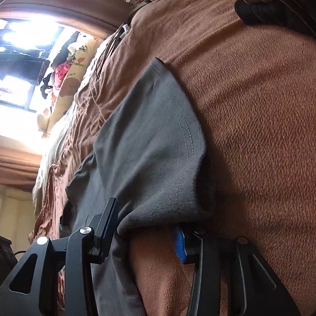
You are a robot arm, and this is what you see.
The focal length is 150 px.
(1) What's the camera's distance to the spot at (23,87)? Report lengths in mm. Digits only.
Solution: 1458
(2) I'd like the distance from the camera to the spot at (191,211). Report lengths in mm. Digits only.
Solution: 90
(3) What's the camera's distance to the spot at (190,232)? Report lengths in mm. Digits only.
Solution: 87
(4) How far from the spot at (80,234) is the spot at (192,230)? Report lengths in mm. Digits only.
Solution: 68
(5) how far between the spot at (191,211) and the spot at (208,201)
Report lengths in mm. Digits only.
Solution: 16
